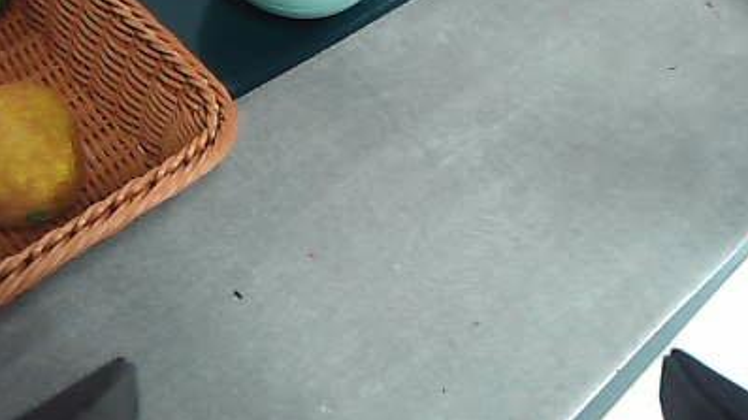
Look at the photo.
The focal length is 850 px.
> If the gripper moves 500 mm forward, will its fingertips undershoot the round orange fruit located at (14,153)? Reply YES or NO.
NO
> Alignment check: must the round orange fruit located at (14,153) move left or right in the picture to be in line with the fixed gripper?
right
